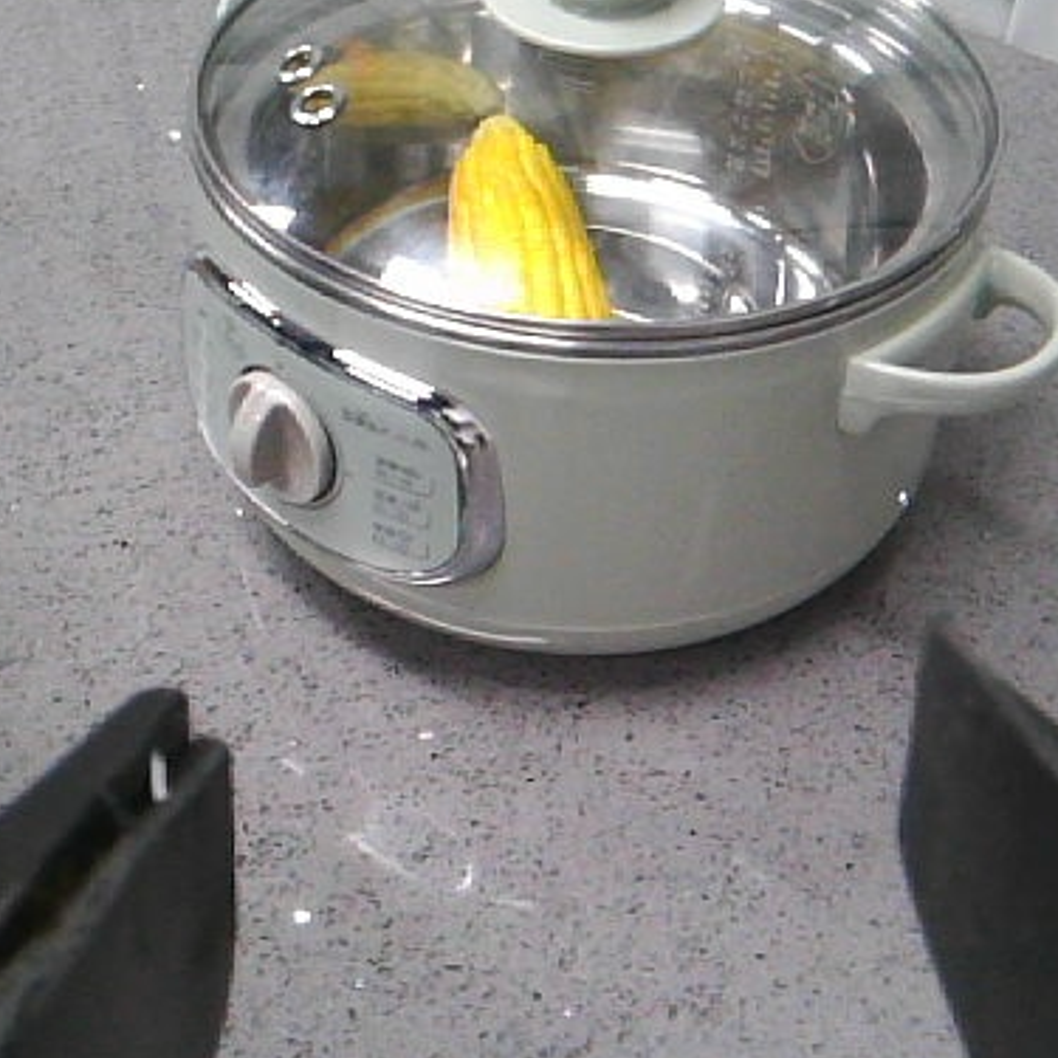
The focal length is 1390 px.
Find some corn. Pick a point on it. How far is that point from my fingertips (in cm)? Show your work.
Where the fingertips would meet: pixel (568, 780), depth ≈ 11.7 cm
Corn: pixel (520, 246), depth ≈ 43.9 cm
Ahead = object depth - fingertip depth = 43.9 - 11.7 = 32.2 cm
Right of the fingertips ≈ -0.7 cm
Down from the fingertips ≈ -8.0 cm
Straight-line distance = √(ahead² + right² + down²) = √(32.2² + (-0.7)² + (-8.0)²) = 33.2 cm
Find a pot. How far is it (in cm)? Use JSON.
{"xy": [639, 472], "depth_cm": 35.6}
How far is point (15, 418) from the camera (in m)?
0.506
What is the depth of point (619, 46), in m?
0.380
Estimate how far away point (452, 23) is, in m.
0.491
